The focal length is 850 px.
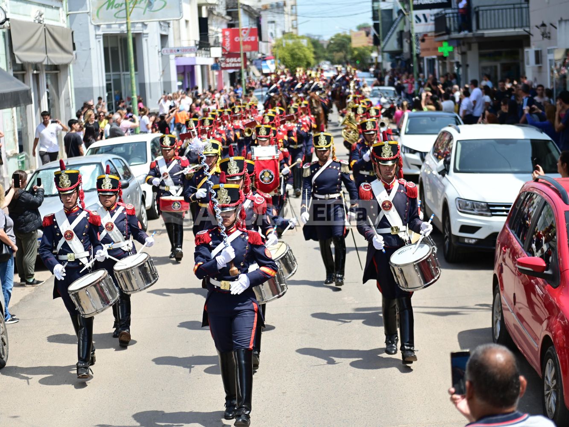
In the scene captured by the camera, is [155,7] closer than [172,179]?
No

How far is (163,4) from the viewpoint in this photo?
2715cm

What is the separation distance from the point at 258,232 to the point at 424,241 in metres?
1.98

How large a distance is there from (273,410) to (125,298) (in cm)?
276

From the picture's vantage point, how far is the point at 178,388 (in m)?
7.67

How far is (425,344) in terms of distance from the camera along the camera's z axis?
28.5 feet

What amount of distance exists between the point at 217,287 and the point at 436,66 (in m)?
58.5

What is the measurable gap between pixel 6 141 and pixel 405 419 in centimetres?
1826

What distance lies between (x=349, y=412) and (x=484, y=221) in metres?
5.41

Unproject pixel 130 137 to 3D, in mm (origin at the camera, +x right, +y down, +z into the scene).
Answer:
(-3375, -1655, 18657)

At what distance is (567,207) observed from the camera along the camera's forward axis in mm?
6979

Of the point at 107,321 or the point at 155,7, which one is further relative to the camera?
the point at 155,7

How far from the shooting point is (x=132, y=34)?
43.3m

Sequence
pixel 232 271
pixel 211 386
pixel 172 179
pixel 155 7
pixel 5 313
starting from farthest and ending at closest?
1. pixel 155 7
2. pixel 172 179
3. pixel 5 313
4. pixel 211 386
5. pixel 232 271

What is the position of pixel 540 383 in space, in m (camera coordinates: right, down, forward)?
(2.20, 1.46, 7.36)

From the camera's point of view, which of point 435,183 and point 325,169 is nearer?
point 325,169

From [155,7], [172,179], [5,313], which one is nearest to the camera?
[5,313]

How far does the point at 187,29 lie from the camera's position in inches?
2251

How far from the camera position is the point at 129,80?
143 ft

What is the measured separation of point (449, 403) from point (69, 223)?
3.91 meters

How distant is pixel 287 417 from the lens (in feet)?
22.5

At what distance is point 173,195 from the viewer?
13258 mm

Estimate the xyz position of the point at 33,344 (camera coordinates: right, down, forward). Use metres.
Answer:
(-2.81, 1.46, 9.51)
